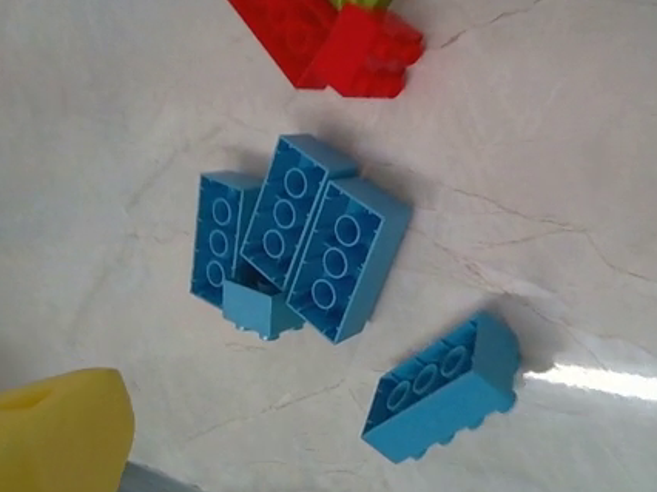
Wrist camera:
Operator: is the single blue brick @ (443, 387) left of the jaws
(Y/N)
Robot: N
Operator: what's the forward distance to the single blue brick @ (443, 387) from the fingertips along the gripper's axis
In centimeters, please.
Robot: 9.0cm
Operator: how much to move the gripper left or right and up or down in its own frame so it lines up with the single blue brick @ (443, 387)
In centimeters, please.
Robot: right 1.0cm / down 9.1cm
